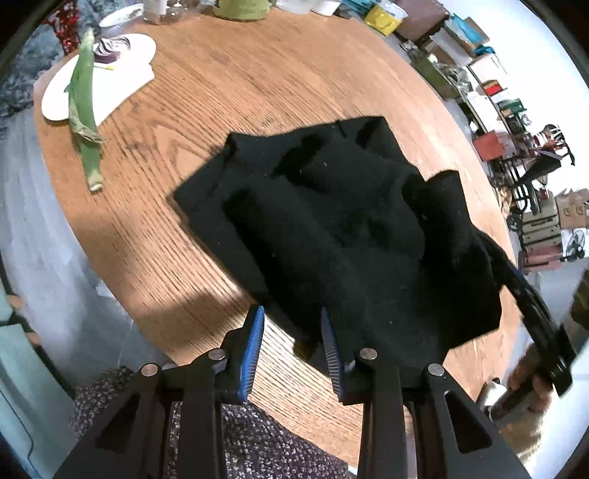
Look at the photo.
shallower of the round wooden table at column 279, row 84 and the point at column 373, row 67: The round wooden table at column 279, row 84.
est. distance the round wooden table at column 279, row 84 to the point at column 252, row 210: 18.8 centimeters.
less depth (the point at column 190, row 265 vs the point at column 335, row 63): The point at column 190, row 265.
the point at column 430, row 295/the point at column 251, row 275 farther from lens: The point at column 430, row 295.
depth at the point at column 252, row 210: 17.7 centimeters.
